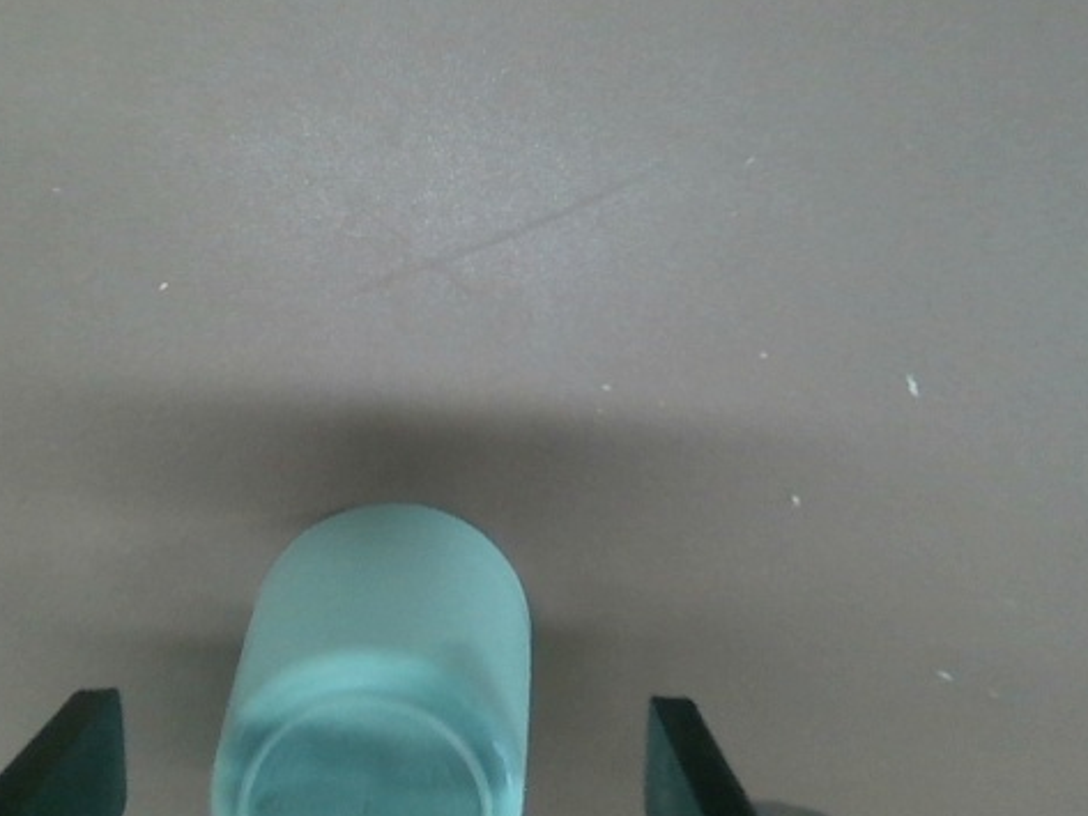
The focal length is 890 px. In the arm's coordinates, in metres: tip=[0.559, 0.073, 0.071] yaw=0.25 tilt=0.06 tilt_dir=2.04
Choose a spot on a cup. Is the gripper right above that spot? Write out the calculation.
Cup: pixel (378, 725)
Where the gripper would land: (393, 718)
Error right in the image ≈ -0.001 m
Error up in the image ≈ 0.003 m
Image right, in the arm's axes = (cos(yaw), sin(yaw)) = (cos(0.25), sin(0.25)) = (0.969, 0.247)
Image up, in the arm's axes = (-sin(yaw), cos(yaw)) = (-0.247, 0.969)
Move = error right · image right + error up · image up = -0.001 · (0.969, 0.247) + 0.003 · (-0.247, 0.969) = (-0.002, 0.003) m
Target = tip + move = (0.559, 0.073) + (-0.002, 0.003) = (0.557, 0.076) m
Length of the move = √((-0.002)² + 0.003²) = 0.004 m
Lined up (within 0.02 m)? 0.004 < 0.02, so yes
